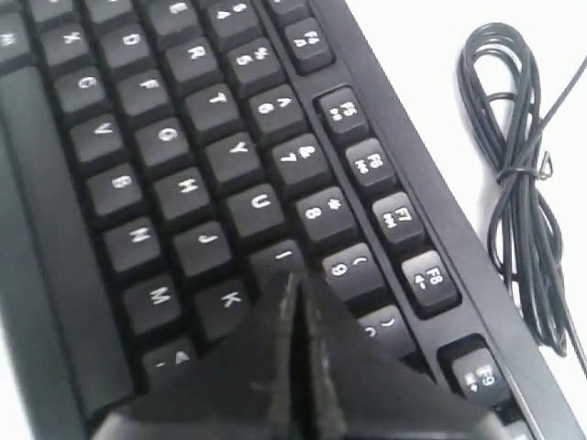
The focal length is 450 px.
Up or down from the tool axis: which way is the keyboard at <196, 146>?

up

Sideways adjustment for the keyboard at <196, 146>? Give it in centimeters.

3.1 left

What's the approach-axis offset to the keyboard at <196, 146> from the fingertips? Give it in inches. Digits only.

1.6

